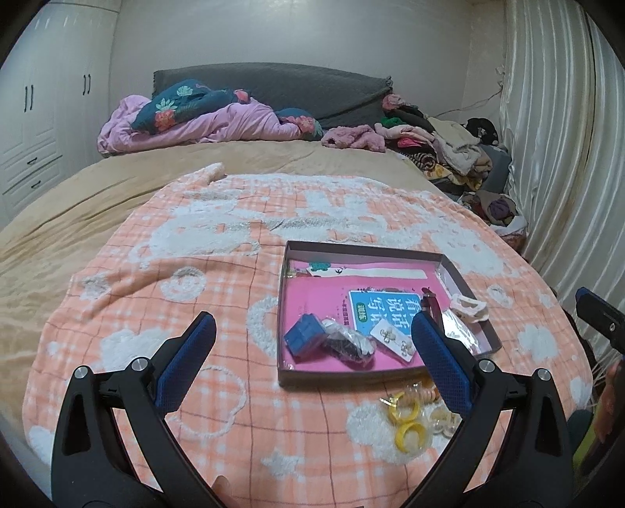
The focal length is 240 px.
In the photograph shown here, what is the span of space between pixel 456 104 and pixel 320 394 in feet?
9.133

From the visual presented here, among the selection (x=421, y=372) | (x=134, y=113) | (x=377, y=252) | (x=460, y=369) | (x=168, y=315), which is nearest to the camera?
(x=460, y=369)

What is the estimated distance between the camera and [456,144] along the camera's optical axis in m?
1.467

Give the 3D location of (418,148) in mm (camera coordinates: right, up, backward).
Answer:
(777, 732, -1524)

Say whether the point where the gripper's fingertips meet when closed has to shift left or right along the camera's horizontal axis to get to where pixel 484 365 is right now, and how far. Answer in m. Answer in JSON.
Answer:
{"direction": "right", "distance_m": 0.060}

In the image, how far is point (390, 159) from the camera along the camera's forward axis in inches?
51.87

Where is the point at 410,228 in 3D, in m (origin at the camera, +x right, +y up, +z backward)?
(0.253, 0.051, -0.582)

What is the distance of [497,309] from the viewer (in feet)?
1.142

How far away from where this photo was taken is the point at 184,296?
0.310m

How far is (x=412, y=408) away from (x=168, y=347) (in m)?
0.243

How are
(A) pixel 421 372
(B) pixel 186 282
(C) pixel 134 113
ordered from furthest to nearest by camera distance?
(C) pixel 134 113 > (B) pixel 186 282 > (A) pixel 421 372

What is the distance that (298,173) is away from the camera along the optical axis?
85.0 cm

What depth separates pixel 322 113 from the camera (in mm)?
1802

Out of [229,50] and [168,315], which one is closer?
[168,315]

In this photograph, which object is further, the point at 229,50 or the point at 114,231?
the point at 229,50

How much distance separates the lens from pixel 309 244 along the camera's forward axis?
0.400m

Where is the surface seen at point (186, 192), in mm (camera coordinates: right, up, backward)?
(-338, 153, -576)

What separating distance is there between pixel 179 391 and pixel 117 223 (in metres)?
0.585

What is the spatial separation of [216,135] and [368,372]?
1.465 metres

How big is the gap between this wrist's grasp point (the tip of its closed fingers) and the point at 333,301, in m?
0.214

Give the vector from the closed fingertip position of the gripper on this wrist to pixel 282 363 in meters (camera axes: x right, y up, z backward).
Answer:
(-0.032, -0.090, -0.109)

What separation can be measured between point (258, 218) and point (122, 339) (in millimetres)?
367

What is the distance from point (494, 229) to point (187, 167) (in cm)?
175.7

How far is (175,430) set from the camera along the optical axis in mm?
160

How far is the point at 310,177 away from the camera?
797 mm

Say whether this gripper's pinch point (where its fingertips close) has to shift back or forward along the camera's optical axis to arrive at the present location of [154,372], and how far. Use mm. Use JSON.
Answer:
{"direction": "back", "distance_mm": 70}

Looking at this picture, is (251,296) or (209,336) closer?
(209,336)
